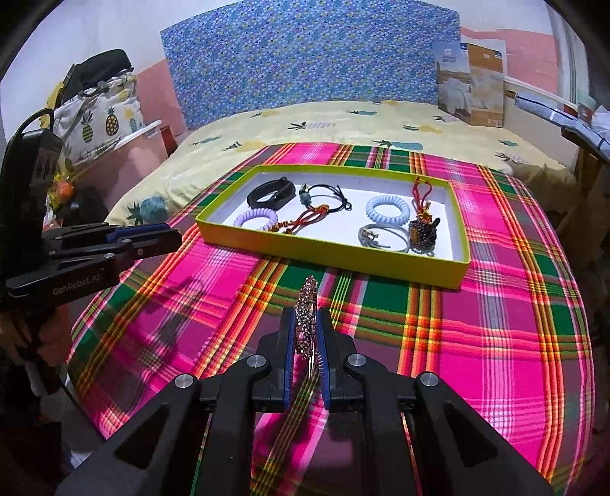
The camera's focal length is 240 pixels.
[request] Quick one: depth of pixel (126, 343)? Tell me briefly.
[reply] The camera sees pixel (126, 343) at a depth of 169 mm.
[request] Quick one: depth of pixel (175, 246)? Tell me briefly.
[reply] The camera sees pixel (175, 246) at a depth of 169 mm.
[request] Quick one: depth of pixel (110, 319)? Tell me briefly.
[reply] The camera sees pixel (110, 319) at a depth of 189 mm.
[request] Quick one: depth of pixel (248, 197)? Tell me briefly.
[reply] The camera sees pixel (248, 197) at a depth of 300 mm.
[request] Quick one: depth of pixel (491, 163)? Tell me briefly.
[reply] The camera sees pixel (491, 163) at a depth of 522 mm.
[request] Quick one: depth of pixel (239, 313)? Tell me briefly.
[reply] The camera sees pixel (239, 313) at a depth of 188 mm.
